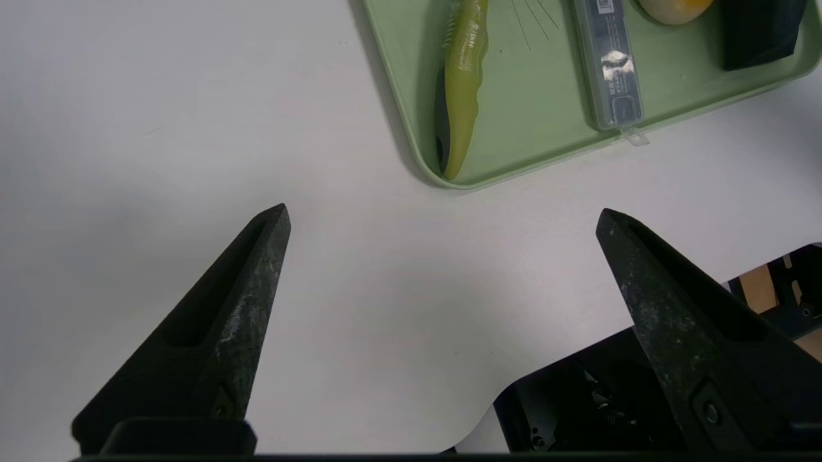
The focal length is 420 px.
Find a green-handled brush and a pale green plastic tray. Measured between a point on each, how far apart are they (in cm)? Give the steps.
Green-handled brush: pixel (466, 33), depth ≈ 25.8 cm
Pale green plastic tray: pixel (532, 129), depth ≈ 30.0 cm
Difference across the image ≈ 7.3 cm
Depth difference = 30.0 - 25.8 = 4.2 cm
Straight-line distance = sqrt(difference across the image^2 + depth difference^2) = sqrt(7.3^2 + 4.2^2) = 8.4 cm
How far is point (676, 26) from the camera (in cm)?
32.9
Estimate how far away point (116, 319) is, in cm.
24.3
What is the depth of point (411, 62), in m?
0.280
